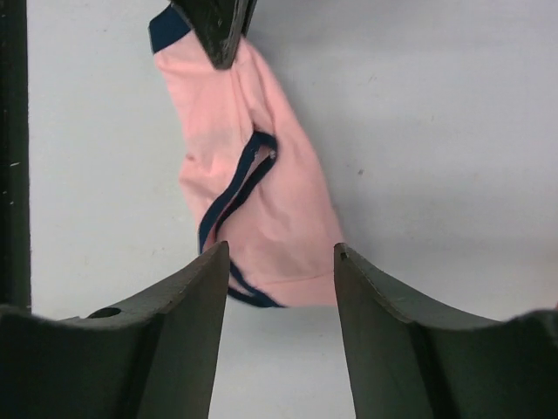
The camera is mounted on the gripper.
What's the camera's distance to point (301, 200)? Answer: 23.6 cm
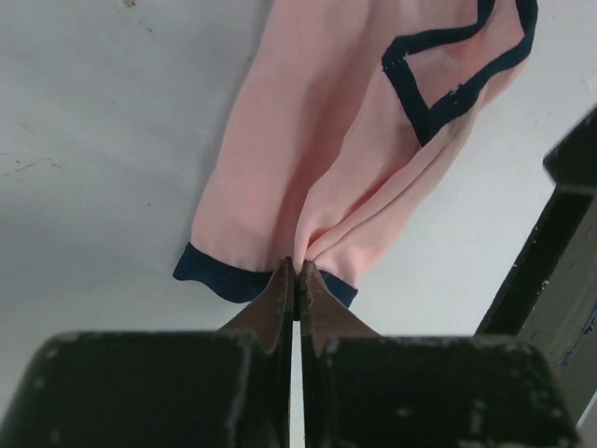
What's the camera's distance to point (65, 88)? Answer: 13.1 cm
